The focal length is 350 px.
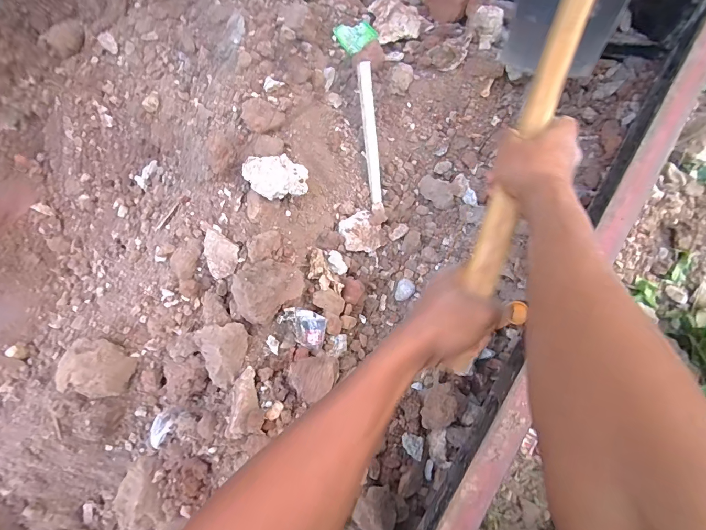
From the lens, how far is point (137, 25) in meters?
0.710

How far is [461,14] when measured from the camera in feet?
2.463

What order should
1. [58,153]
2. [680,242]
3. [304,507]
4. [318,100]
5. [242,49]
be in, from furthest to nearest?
[680,242] > [58,153] > [318,100] > [242,49] > [304,507]

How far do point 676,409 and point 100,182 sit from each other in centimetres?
100.7

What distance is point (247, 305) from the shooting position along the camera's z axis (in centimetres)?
54.7

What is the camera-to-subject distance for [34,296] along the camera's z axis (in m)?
0.842

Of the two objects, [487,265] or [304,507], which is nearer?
[304,507]

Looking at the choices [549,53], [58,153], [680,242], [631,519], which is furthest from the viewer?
[680,242]

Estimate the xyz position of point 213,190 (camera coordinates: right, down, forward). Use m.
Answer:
(-0.248, -0.132, 0.615)

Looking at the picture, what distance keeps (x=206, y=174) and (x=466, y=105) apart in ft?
1.816

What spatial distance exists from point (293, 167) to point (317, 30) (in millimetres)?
312

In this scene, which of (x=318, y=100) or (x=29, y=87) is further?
(x=29, y=87)

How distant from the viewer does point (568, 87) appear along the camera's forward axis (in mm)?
751

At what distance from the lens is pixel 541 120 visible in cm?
37.8

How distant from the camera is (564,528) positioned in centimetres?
18.8

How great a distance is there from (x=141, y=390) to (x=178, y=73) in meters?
0.615

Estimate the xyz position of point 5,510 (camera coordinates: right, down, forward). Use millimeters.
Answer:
(-612, 432, 609)

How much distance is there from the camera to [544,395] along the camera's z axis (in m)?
0.228

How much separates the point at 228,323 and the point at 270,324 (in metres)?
0.070

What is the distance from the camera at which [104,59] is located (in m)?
0.745

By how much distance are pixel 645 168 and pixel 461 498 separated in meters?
0.484

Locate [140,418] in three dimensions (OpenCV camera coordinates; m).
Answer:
(-0.386, 0.279, 0.627)

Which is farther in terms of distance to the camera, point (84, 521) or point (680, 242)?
point (680, 242)
